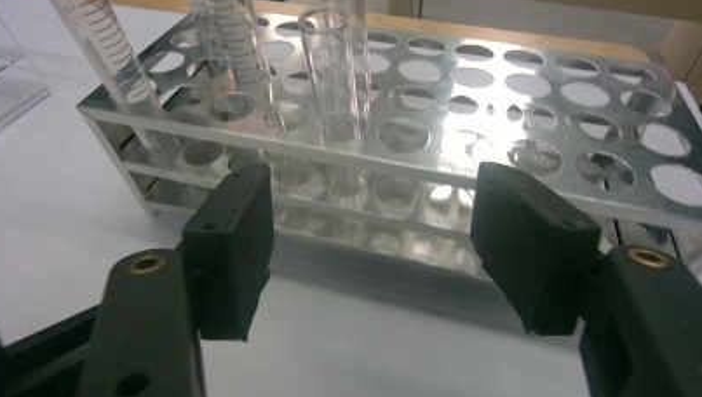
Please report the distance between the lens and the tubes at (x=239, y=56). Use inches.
roughly 6.0 in
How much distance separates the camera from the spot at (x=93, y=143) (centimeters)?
roughly 24.7 cm
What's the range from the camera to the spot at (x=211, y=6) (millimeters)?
roughly 139 mm
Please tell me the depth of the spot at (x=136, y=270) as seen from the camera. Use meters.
roughly 0.068 m
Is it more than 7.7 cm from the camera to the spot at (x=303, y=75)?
yes
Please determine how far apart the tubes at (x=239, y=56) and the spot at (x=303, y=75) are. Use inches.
roughly 1.1 in
